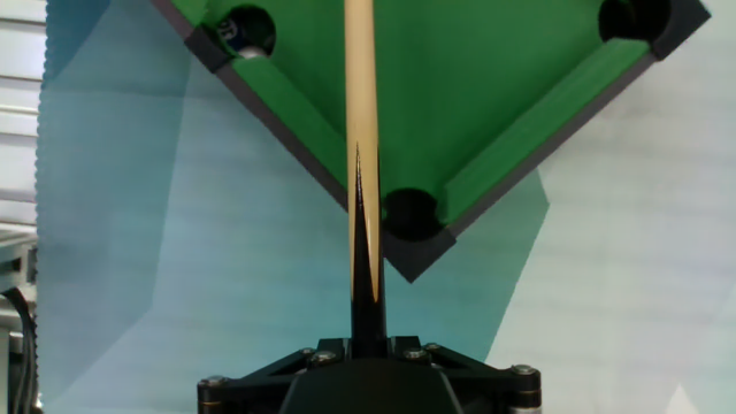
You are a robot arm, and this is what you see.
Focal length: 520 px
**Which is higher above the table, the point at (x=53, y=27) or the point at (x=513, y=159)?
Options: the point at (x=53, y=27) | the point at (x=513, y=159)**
the point at (x=513, y=159)

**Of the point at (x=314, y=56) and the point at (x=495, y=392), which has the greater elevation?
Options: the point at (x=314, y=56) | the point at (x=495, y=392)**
the point at (x=495, y=392)

